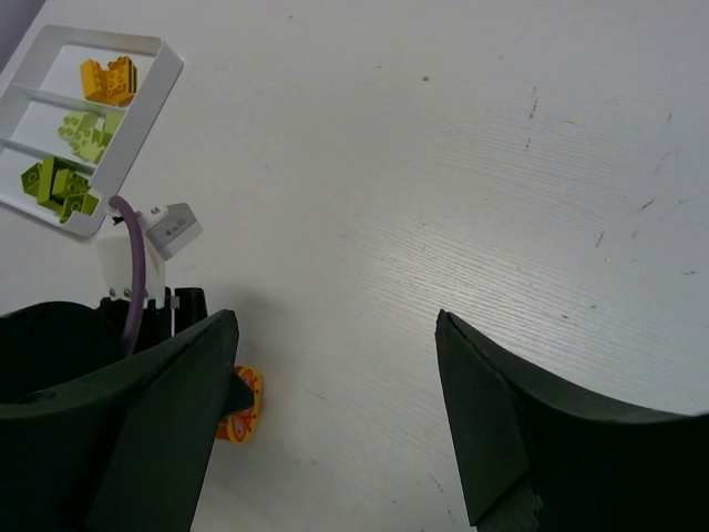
[request] how far away is the point at x=637, y=178 from the point at x=308, y=126
I need it in inches. Roughly is fine.
[reply] From the point at x=308, y=126 to the point at x=637, y=178 it is 12 inches.
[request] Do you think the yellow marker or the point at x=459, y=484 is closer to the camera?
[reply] I can't find the yellow marker in this picture.
[request] Please verify whether the lens is less than 28 inches from the tray.
[reply] yes
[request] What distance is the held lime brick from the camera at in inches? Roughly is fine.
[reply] I can't spot any held lime brick.
